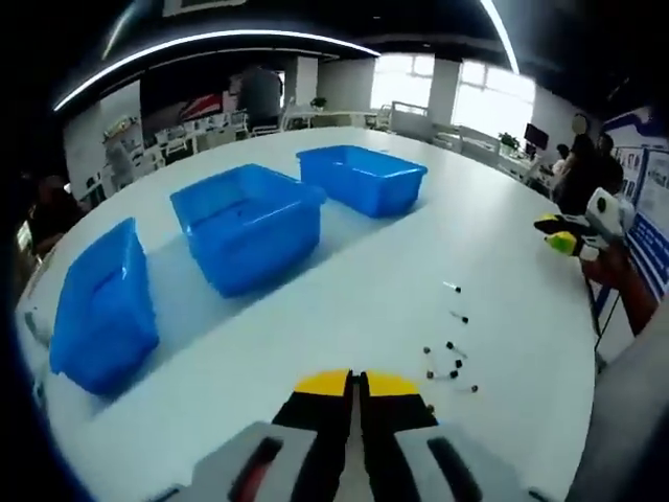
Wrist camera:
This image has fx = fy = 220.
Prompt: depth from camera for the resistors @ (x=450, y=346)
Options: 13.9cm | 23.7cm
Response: 13.9cm

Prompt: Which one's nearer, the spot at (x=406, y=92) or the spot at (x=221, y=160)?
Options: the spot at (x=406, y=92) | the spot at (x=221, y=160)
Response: the spot at (x=221, y=160)

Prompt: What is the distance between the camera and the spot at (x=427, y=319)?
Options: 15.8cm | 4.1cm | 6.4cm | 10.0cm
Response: 15.8cm

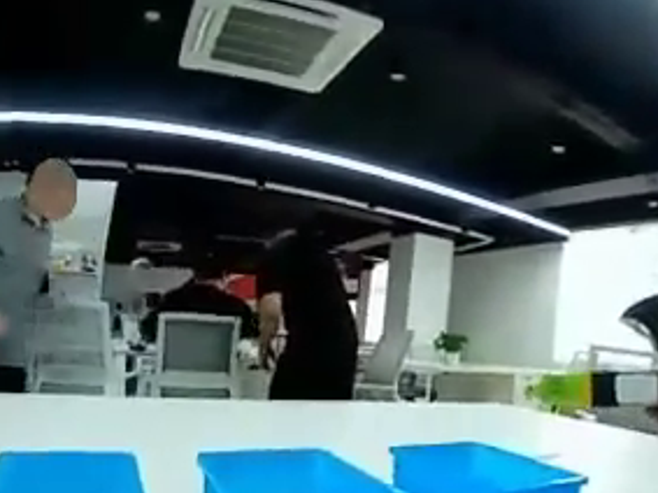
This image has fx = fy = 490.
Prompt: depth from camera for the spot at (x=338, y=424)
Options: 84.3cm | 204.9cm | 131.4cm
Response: 84.3cm

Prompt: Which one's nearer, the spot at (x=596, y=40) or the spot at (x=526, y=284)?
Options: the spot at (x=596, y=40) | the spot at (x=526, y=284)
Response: the spot at (x=596, y=40)

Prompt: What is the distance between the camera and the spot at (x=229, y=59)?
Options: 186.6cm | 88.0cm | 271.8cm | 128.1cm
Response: 271.8cm

